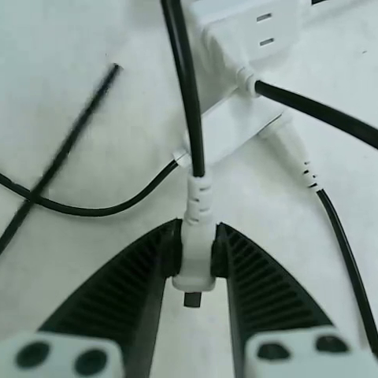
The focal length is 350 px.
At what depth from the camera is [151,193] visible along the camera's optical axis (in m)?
0.181

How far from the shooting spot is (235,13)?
0.505ft

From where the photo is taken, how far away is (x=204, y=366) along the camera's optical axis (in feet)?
0.539

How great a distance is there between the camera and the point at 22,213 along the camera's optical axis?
7.53 inches

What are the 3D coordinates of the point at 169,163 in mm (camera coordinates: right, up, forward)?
(-10, 13, 182)

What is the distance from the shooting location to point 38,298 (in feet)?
0.605

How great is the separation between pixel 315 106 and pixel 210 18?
0.072 m

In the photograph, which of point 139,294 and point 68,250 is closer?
point 139,294

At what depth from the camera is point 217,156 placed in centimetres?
15.6

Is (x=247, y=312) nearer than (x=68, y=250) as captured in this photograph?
Yes

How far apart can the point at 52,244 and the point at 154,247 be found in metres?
0.089

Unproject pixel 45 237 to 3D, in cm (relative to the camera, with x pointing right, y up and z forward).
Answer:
(-7.4, -2.5, 18.9)

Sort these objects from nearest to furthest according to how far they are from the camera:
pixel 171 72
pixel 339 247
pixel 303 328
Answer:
pixel 303 328 → pixel 339 247 → pixel 171 72

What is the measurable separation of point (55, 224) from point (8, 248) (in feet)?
0.091

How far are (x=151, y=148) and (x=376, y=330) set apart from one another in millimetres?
135

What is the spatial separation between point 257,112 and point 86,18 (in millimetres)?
117

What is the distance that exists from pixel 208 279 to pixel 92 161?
0.095 meters

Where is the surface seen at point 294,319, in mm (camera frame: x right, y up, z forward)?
(25, -32, 84)

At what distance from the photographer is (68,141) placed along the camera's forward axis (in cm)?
19.4

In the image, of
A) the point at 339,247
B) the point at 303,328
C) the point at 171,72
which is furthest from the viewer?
the point at 171,72

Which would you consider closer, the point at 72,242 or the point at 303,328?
the point at 303,328

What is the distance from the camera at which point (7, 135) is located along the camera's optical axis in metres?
0.202

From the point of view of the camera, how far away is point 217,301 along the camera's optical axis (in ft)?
0.548
